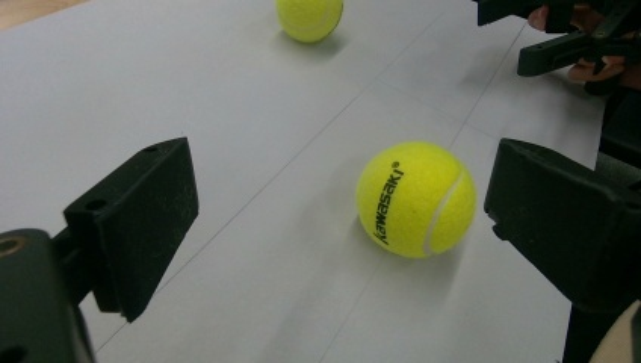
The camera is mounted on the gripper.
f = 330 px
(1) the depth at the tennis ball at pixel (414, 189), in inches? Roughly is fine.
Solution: Estimated at 6 inches.
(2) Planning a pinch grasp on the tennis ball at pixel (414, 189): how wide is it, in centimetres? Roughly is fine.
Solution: About 6 centimetres.
